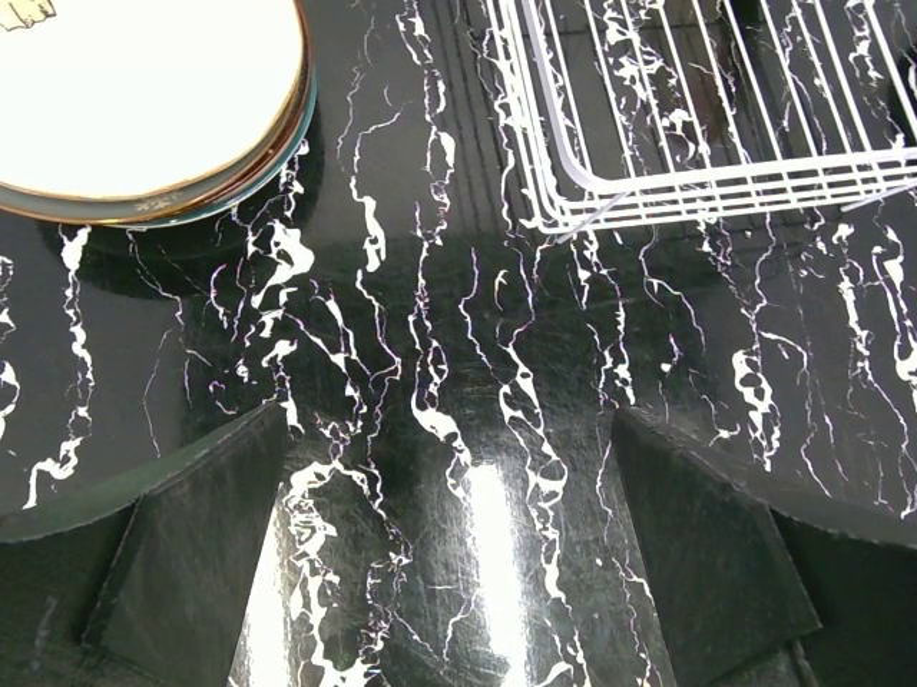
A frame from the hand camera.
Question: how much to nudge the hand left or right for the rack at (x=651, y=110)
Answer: 143 mm to the right

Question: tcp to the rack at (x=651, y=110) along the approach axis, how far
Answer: approximately 326 mm

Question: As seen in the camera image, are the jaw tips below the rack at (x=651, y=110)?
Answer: yes

